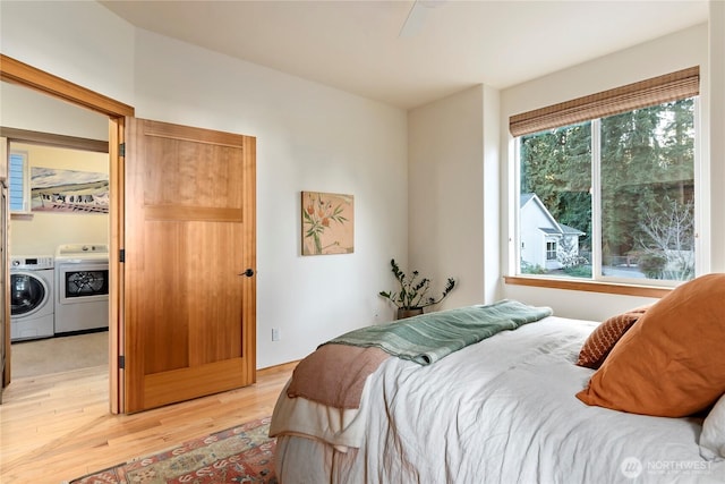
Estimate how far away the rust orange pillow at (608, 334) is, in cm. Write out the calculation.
Edge pixels: (642, 307), (590, 368)
Real size ≈ 32.1 cm
Size in the image = √((642 - 590)² + (368 - 307)²) = 80 px
Focal length ≈ 390 px
Distance = focal length × real size / size in the image = 390 × 32.1 / 80 = 156.5 cm
